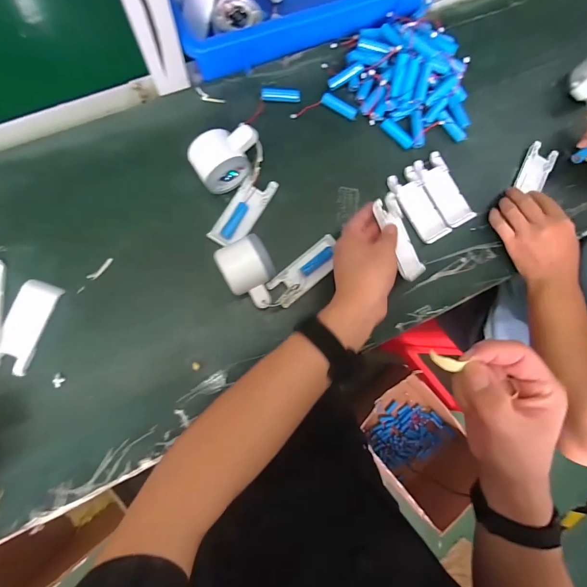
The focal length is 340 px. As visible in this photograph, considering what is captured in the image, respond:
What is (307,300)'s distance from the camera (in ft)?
1.44

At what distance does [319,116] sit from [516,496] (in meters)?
0.48

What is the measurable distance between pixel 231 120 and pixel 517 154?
428mm

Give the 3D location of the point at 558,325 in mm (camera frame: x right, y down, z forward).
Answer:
(334, 40, 424)

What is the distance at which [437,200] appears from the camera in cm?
47.5

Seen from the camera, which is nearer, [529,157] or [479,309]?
[529,157]

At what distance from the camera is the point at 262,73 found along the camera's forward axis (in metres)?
0.46

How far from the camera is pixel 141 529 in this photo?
0.887ft

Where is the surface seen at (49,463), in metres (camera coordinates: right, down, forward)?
(-0.277, 0.192, 0.401)

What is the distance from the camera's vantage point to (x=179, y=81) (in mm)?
423

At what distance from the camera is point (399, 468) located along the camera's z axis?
1.22 metres

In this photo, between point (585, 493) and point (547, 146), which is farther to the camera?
point (585, 493)

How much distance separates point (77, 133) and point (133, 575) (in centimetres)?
46.4

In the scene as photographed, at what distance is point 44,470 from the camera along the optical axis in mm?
399

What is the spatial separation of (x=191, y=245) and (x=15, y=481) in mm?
329

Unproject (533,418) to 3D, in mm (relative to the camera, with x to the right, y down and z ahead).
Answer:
(173, 90, 245)

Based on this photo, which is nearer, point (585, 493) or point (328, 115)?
point (328, 115)

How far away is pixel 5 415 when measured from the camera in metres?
0.40

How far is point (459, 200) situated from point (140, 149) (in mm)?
427

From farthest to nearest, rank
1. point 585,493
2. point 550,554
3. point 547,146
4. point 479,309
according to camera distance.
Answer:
point 585,493 > point 479,309 > point 547,146 > point 550,554

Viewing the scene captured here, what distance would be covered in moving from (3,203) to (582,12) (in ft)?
3.09

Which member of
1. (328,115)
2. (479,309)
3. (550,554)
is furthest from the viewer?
(479,309)

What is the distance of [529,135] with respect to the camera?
51.7 centimetres
